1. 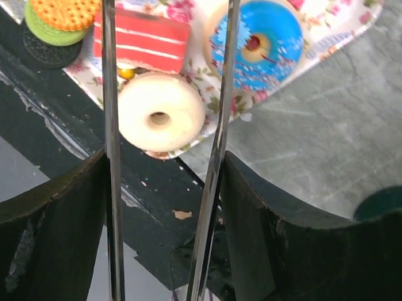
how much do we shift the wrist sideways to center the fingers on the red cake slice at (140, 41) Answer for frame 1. Left: 2.0 centimetres.
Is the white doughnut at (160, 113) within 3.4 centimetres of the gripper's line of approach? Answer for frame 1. No.
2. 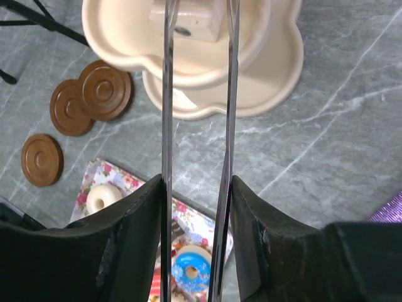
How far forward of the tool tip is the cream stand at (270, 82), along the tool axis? 21.8 centimetres.
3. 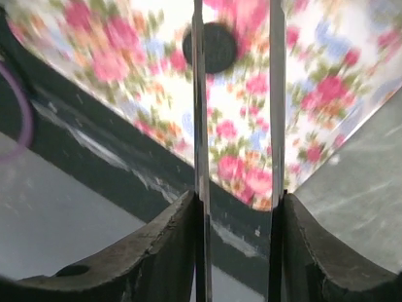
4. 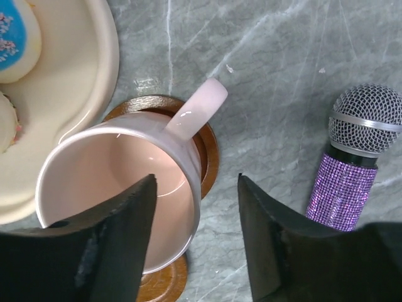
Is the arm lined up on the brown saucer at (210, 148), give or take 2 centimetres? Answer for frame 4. No.
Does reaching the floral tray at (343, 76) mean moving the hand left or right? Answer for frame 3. Right.
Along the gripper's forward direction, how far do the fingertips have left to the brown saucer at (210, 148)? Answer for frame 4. 5.5 centimetres.
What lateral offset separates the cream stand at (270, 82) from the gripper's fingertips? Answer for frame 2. Right: 9.6 centimetres.
